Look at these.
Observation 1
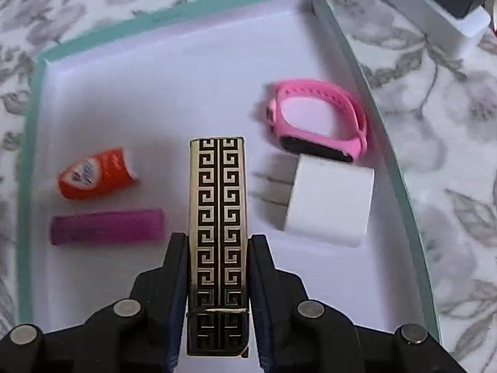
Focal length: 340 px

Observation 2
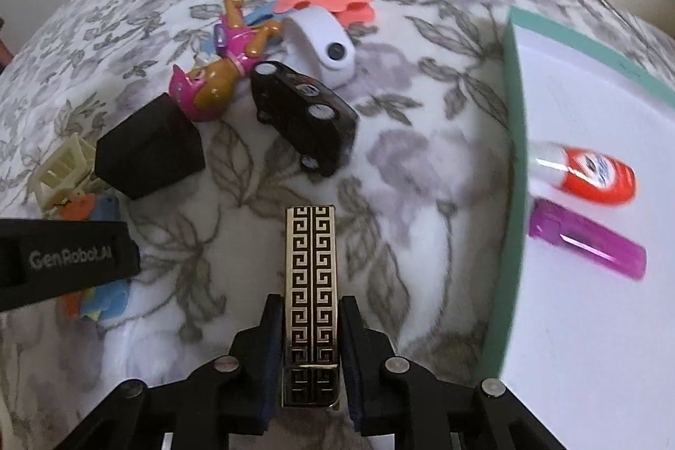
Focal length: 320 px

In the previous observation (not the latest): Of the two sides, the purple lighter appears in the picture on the left.
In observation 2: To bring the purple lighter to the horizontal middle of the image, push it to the left.
